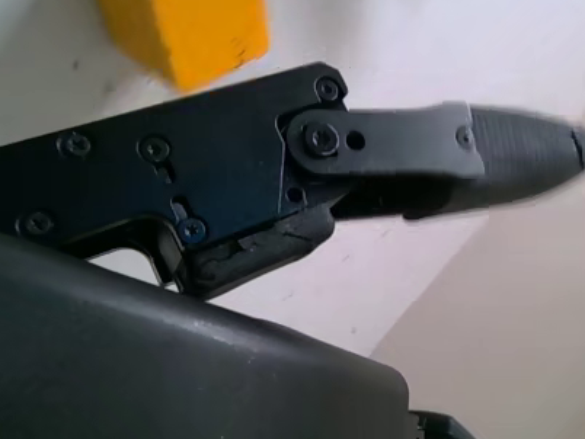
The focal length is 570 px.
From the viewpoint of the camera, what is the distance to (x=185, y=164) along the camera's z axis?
0.084 metres

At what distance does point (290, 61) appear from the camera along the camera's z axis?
0.332 metres

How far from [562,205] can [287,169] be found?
711mm

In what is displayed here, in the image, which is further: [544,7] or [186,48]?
[544,7]

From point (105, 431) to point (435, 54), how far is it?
0.406 m

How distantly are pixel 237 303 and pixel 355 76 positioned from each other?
0.616ft

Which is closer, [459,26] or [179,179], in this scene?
[179,179]

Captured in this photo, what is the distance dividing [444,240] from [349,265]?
0.158 meters

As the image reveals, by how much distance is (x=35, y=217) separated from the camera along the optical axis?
0.077m

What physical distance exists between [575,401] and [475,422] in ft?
0.399

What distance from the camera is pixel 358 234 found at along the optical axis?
49.1cm

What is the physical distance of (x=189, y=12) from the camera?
216 millimetres

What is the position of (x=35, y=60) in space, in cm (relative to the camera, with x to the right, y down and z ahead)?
(-10.4, -6.5, 24.8)

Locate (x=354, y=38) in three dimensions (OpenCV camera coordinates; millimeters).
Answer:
(38, -111, 352)

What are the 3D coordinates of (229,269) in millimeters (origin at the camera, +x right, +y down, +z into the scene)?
(-9, 7, 85)

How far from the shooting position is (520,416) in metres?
0.650

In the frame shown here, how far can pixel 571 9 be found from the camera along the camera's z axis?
498 millimetres

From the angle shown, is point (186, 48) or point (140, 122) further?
point (186, 48)

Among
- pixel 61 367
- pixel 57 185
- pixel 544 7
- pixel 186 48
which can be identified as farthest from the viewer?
pixel 544 7

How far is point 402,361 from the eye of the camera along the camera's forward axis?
70.4 centimetres

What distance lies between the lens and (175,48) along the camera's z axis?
0.221 metres

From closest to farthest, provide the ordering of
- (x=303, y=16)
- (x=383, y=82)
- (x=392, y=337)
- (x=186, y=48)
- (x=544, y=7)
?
(x=186, y=48), (x=303, y=16), (x=383, y=82), (x=544, y=7), (x=392, y=337)

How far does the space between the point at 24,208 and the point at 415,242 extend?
20.51 inches
